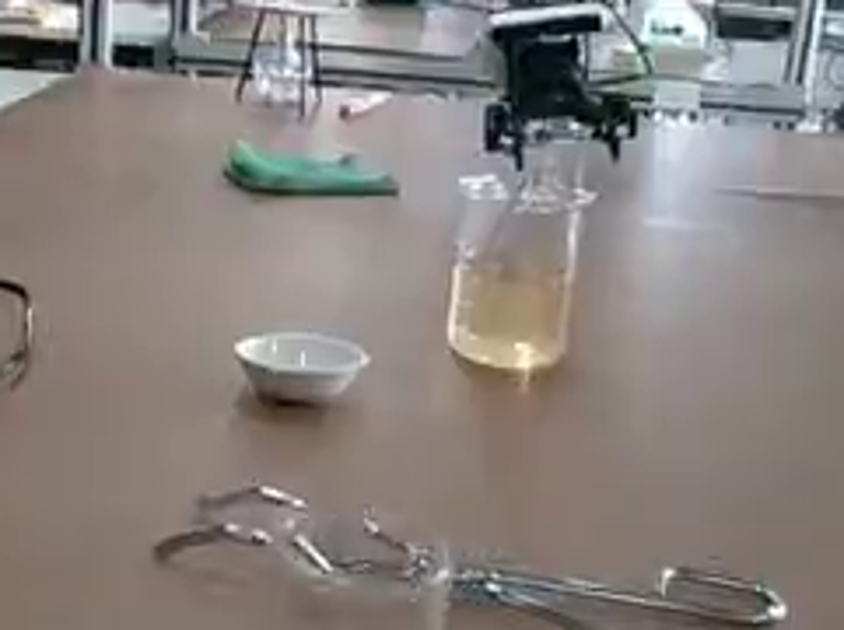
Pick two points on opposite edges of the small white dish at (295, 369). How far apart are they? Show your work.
Physical size: about 5.9 cm
Edge pixels: (243, 369), (362, 369)
Size in pixels = 362 - 243 = 119 px
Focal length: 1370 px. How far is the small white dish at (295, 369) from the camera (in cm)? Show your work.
Distance = focal length * physical size / size in pixels = 1370 * 5.9 / 119 = 67.9 cm
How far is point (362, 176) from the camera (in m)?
1.27
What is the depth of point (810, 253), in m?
1.12
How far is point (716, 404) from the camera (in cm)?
73.8
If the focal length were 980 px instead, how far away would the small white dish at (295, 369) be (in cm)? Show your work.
Distance = focal length * physical size / size in pixels = 980 * 5.9 / 119 = 48.6 cm
